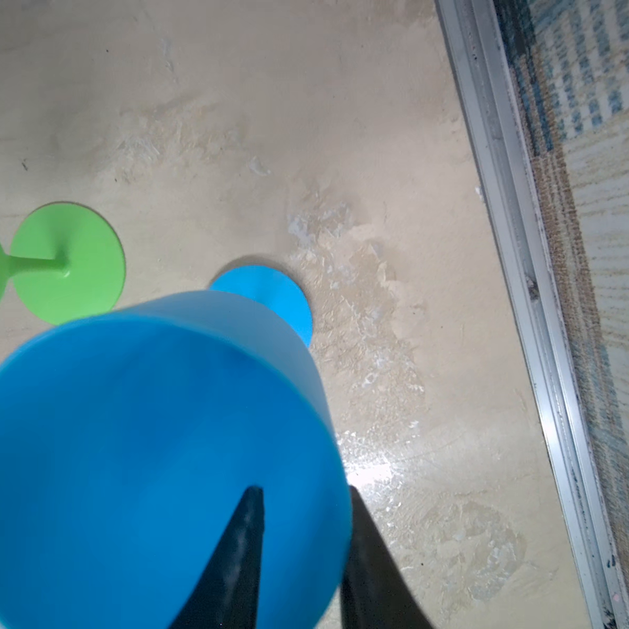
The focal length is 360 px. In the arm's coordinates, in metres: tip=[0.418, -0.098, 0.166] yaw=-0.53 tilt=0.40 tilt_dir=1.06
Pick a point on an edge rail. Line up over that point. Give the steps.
Edge rail: pixel (528, 272)
Where the gripper would land: (298, 373)
Error right in the picture ≈ 0.187 m
Error up in the picture ≈ 0.065 m
Picture right, in the arm's axes = (cos(yaw), sin(yaw)) = (cos(-0.53), sin(-0.53)) = (0.863, -0.506)
Picture up, in the arm's axes = (-sin(yaw), cos(yaw)) = (0.506, 0.863)
Move = error right * picture right + error up * picture up = 0.187 * (0.863, -0.506) + 0.065 * (0.506, 0.863) = (0.194, -0.039) m
Target = tip + move = (0.418, -0.098) + (0.194, -0.039) = (0.612, -0.137) m
Distance to move = sqrt(0.194^2 + (-0.039)^2) = 0.198 m
Lined up before moving (within 0.02 m)? 0.198 >= 0.02, so no
